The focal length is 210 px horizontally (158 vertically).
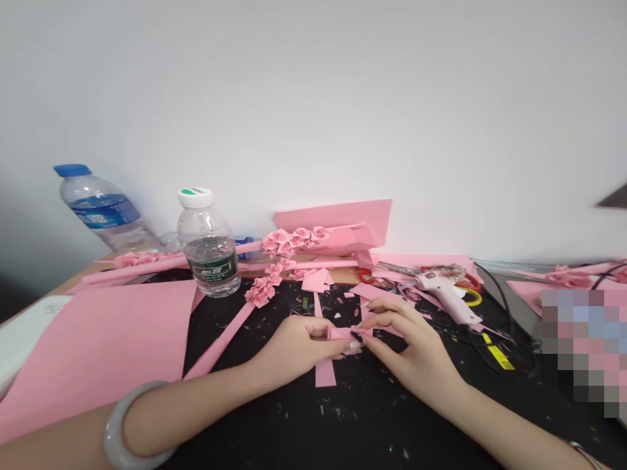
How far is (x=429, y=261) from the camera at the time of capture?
44.0cm

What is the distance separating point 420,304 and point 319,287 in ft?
0.580

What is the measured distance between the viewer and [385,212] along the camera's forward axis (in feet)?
1.233

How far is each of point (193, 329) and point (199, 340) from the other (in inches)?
1.03

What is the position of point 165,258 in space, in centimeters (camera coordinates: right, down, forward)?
(-25.1, 5.4, 34.2)

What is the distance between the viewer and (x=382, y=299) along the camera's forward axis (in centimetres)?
24.8

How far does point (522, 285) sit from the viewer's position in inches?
15.70

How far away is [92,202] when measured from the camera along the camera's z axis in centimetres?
27.8

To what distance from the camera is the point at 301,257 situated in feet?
1.486

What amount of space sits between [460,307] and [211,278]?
1.218ft

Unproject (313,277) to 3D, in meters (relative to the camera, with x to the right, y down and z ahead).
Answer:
(-0.001, 0.103, 0.372)

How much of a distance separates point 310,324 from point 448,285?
255 millimetres

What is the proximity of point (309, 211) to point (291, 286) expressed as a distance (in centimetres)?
17.9

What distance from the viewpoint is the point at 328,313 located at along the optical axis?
1.051 feet

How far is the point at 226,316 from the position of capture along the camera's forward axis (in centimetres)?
30.1

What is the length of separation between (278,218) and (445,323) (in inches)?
13.88

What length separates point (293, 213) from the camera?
0.365 meters

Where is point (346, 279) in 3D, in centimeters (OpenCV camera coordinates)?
(6.2, 11.3, 39.5)
